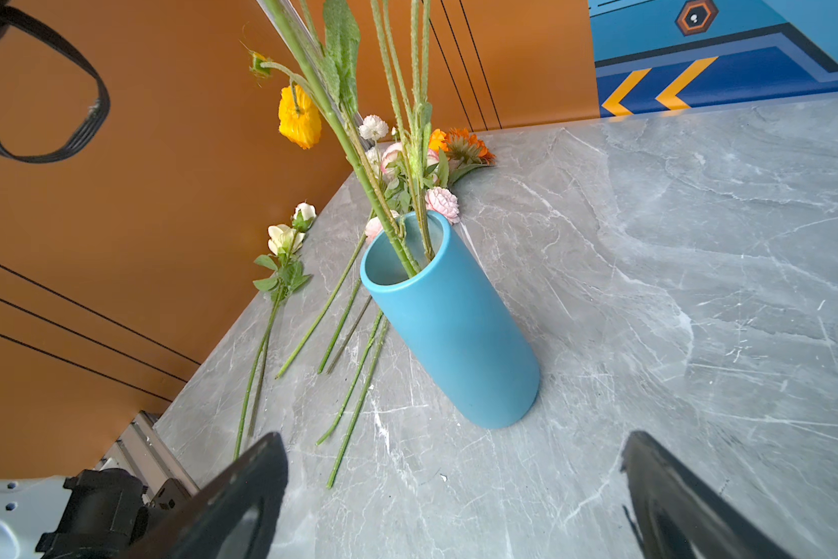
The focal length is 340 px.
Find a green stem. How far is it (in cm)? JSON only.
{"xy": [333, 473], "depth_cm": 39.2}
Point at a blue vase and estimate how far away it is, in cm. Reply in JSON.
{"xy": [444, 309], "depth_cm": 22.9}
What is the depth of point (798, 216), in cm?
35.6
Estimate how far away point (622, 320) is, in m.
0.365
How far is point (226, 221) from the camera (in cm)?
70.3
